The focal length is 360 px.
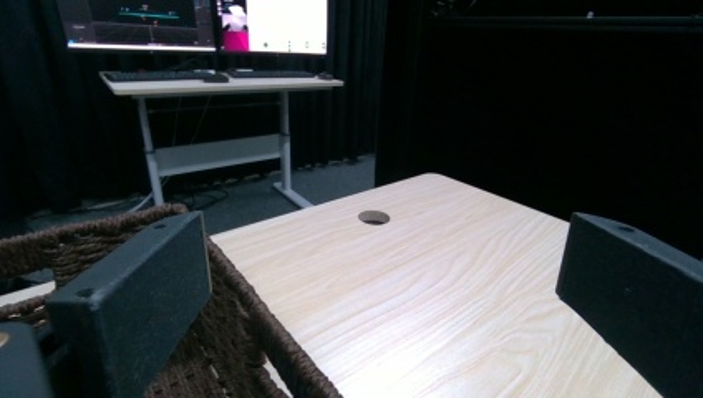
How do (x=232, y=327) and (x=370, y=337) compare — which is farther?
(x=370, y=337)

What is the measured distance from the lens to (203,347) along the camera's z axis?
31.4 cm

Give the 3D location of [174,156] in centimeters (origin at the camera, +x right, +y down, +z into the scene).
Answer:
(-92.6, -22.2, 188.1)

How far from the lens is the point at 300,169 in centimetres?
271.6

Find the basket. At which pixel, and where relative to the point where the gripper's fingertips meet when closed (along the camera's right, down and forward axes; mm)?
(249, 324), offset (-67, 63, 89)

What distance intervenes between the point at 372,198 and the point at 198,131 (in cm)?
180.0

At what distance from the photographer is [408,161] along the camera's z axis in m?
1.799

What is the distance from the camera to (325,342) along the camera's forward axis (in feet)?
1.086

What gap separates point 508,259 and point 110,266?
481 mm

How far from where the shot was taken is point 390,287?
0.407 metres

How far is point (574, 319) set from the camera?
1.230ft

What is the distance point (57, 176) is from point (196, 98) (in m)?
0.801

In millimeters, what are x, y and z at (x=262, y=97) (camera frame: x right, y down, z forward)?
(-557, -640, 2255)

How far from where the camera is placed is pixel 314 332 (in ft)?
1.120

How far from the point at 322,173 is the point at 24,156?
5.495 ft

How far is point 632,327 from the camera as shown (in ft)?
0.241

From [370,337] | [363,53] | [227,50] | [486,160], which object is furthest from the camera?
[363,53]

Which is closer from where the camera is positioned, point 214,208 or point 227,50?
point 227,50
